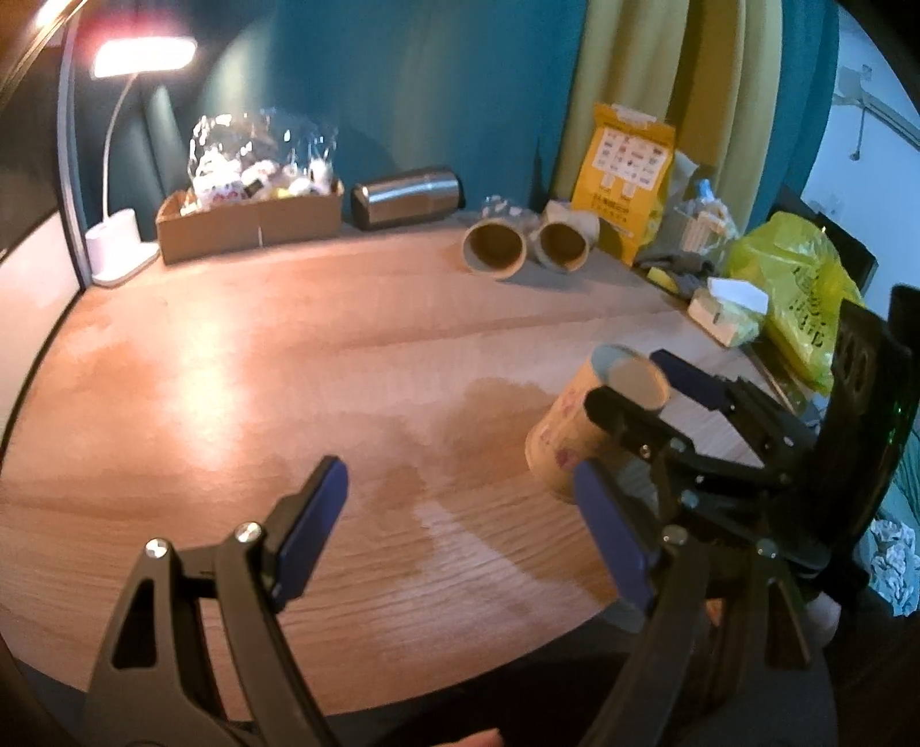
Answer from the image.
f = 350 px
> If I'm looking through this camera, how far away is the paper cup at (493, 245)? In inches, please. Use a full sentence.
Measured from the camera, the paper cup at (493, 245) is 16.0 in away.
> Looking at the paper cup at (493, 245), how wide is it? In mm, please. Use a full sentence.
To fit around the paper cup at (493, 245), the fingers should spread 77 mm.
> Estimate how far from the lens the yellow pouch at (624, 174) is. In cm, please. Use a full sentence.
The distance between the lens and the yellow pouch at (624, 174) is 46.5 cm.
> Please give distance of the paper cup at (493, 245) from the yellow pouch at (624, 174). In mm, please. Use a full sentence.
From the paper cup at (493, 245) to the yellow pouch at (624, 174) it is 292 mm.
